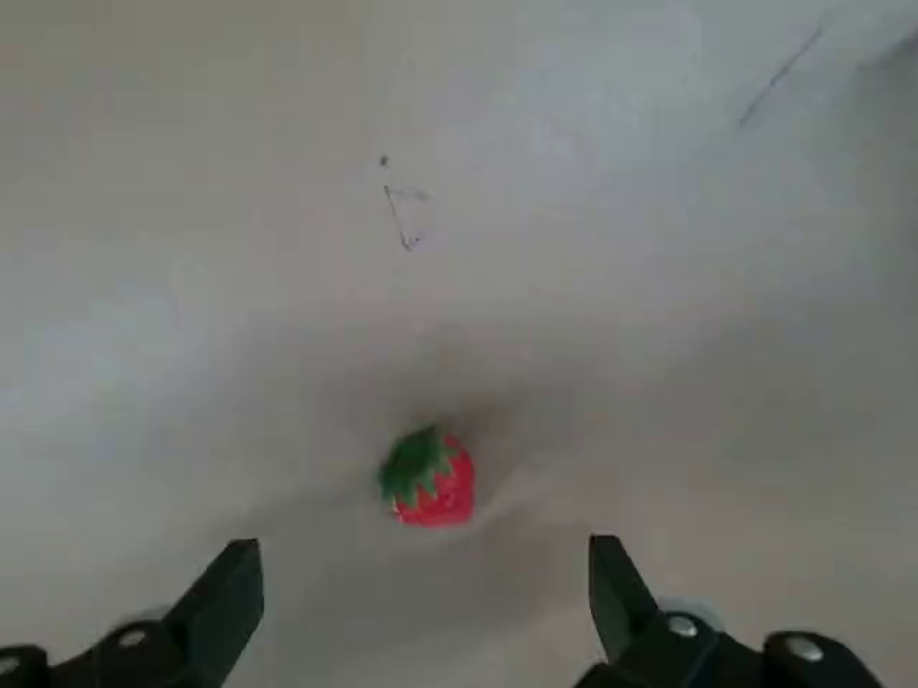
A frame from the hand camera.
[request] Report the distance the strawberry lies ahead of the fingertips along the gripper's heading.
[reply] 25 millimetres
[request] Which vertical adjustment, up or down in the camera picture, aims the jaws straight at the strawberry?
[reply] up
[request] how far is the strawberry off the gripper centerline, left or right?
[reply] 2 millimetres left
